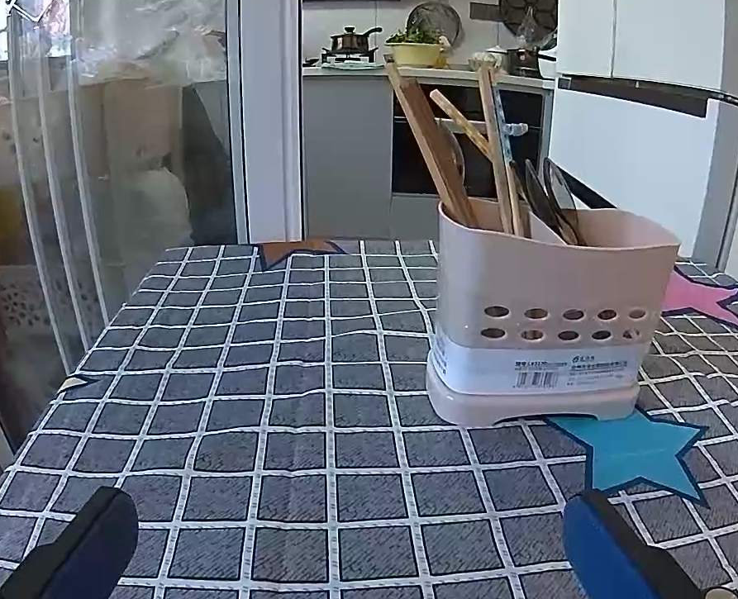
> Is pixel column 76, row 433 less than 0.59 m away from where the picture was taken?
yes
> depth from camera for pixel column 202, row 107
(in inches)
~24.5 in
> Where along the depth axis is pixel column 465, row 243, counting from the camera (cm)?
~27.6 cm
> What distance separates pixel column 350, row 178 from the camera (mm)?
~2017 mm
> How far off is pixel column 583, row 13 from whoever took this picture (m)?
~1.098 m
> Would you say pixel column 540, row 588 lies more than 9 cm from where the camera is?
yes
